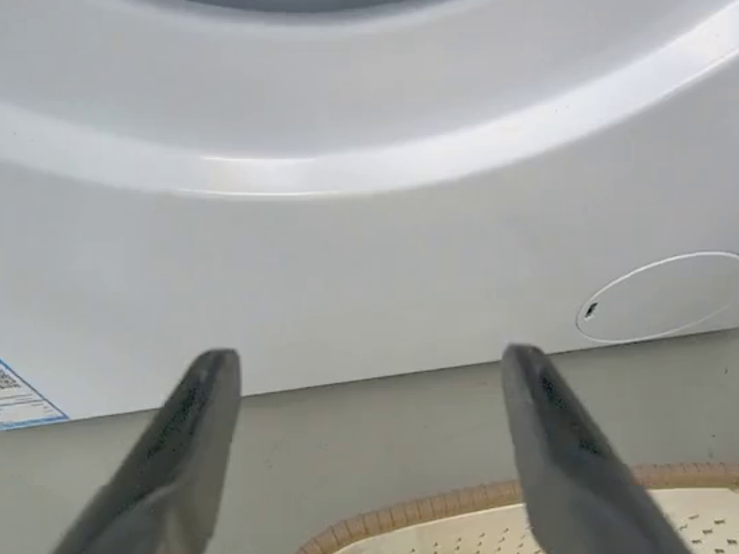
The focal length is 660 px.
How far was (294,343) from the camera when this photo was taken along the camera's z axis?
418 millimetres

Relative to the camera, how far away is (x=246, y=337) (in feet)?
1.33

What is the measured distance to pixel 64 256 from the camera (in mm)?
322

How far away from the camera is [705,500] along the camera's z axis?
0.31 meters

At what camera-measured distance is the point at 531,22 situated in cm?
27.0

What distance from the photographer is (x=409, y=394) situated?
0.50 meters

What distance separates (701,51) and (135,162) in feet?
0.80

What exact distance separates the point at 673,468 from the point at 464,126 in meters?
0.19

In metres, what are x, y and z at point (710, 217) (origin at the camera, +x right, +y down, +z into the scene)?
(0.187, -0.033, 0.360)

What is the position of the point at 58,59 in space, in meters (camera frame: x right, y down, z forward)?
(-0.119, -0.083, 0.259)

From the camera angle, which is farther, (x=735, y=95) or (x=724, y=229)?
(x=724, y=229)

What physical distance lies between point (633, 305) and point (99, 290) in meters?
0.33

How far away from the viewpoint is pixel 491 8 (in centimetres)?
26.4

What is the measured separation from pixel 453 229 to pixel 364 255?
49 millimetres

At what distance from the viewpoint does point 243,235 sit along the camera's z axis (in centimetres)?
32.4

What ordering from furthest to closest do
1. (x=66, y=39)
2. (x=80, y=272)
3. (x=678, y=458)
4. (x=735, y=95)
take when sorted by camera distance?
(x=678, y=458) → (x=80, y=272) → (x=735, y=95) → (x=66, y=39)

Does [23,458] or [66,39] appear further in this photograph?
[23,458]

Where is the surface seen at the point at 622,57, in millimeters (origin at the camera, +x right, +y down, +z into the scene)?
(108, -94, 286)

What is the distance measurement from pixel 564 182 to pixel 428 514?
0.17m

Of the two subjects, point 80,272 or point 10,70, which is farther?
point 80,272

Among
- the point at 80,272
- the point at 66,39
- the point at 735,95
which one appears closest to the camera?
the point at 66,39

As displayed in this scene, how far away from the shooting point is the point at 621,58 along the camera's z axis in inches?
11.25

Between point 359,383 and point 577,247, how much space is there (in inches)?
8.25
